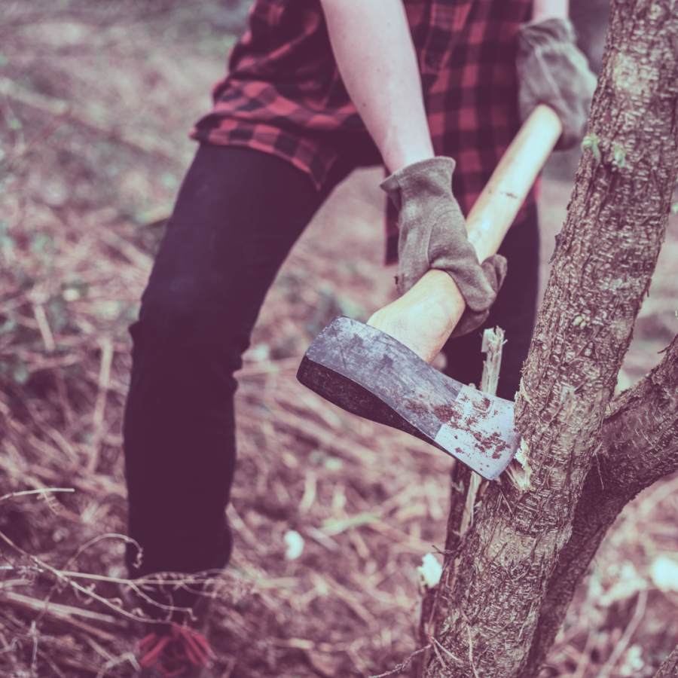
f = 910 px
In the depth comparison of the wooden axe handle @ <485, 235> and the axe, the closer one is the axe.
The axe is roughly 8 inches across.
